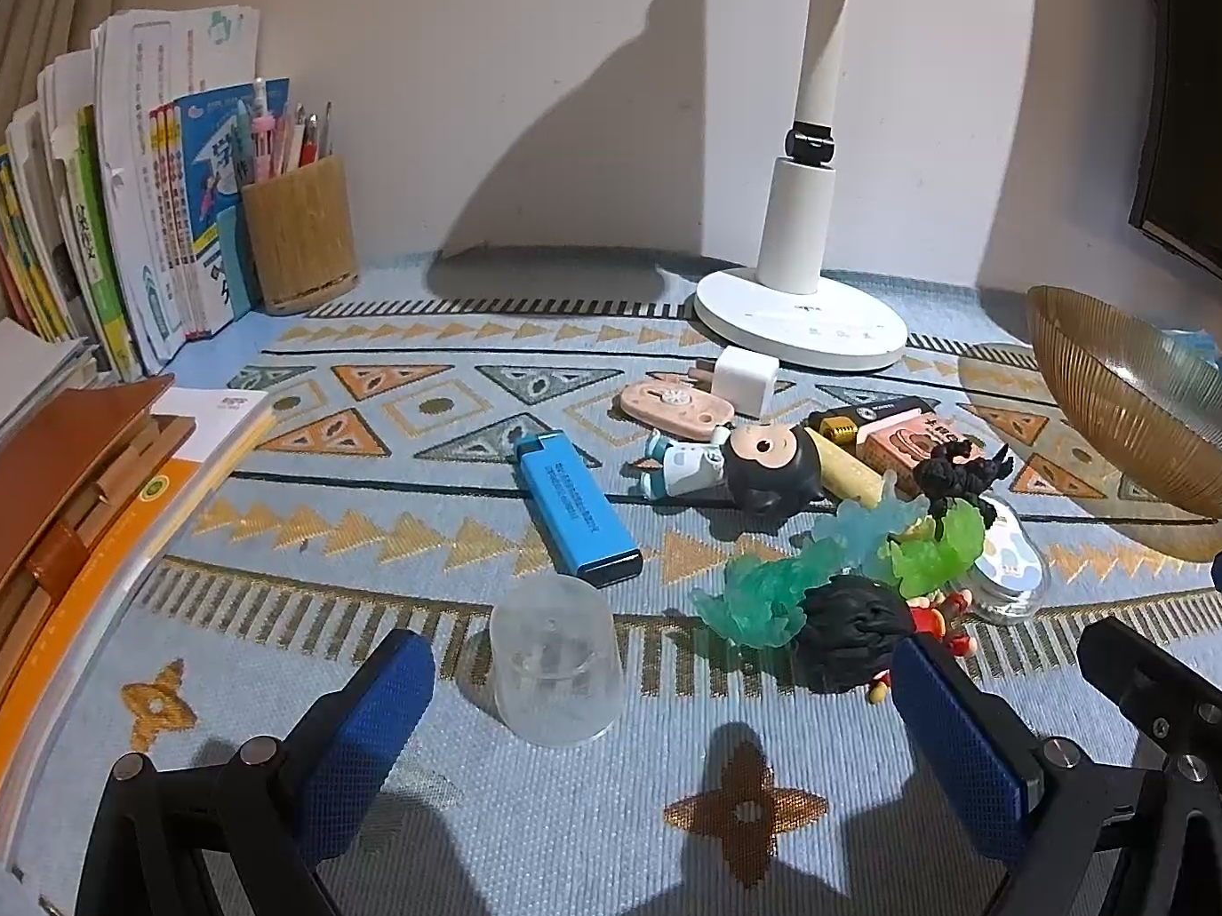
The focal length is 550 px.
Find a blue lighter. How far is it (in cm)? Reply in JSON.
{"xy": [579, 510], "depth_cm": 19.8}
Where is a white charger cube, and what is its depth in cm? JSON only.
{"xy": [744, 372], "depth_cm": 26.5}
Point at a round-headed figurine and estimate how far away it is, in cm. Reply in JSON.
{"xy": [753, 461], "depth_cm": 19.9}
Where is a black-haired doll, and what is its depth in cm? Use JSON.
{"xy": [850, 630], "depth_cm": 14.6}
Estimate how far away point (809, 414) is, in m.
0.287
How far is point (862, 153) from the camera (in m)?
0.380
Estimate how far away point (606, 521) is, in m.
0.195
